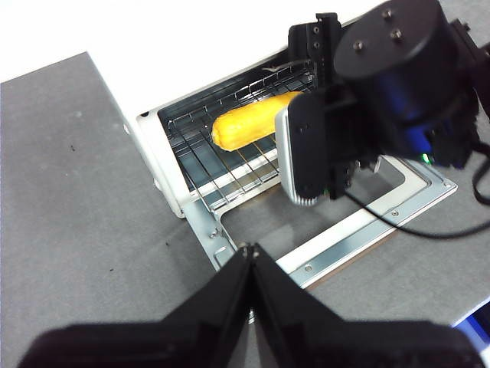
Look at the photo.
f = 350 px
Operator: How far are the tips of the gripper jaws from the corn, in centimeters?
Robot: 27.4 cm from the fingertips.
